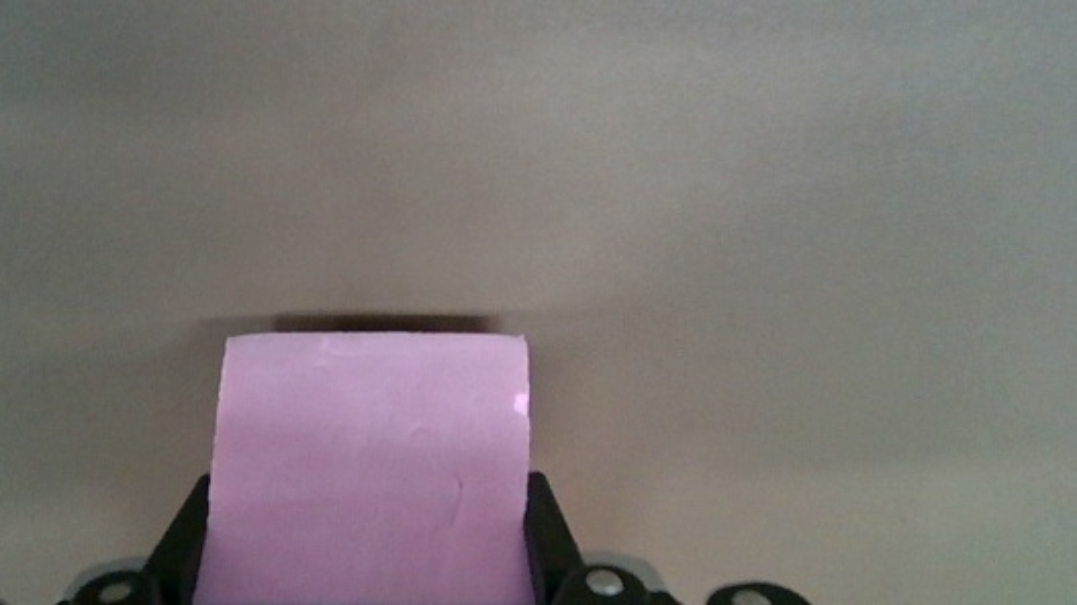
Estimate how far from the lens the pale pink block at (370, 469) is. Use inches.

5.2

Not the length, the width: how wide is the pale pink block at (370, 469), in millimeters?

53

